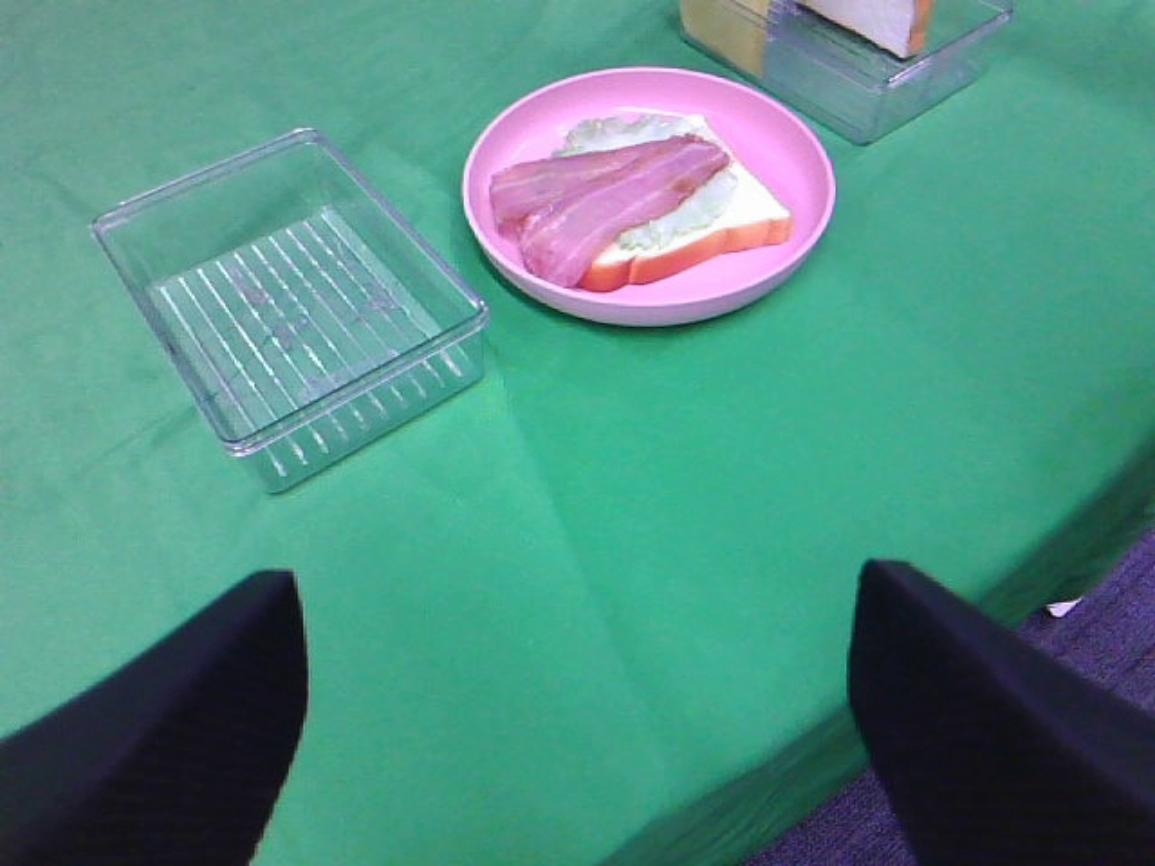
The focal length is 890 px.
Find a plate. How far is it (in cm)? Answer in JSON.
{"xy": [771, 143], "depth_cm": 54.4}
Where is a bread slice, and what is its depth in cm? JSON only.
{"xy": [751, 221], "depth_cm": 49.6}
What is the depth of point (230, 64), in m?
0.655
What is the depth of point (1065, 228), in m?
0.519
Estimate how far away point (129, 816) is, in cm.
7.6
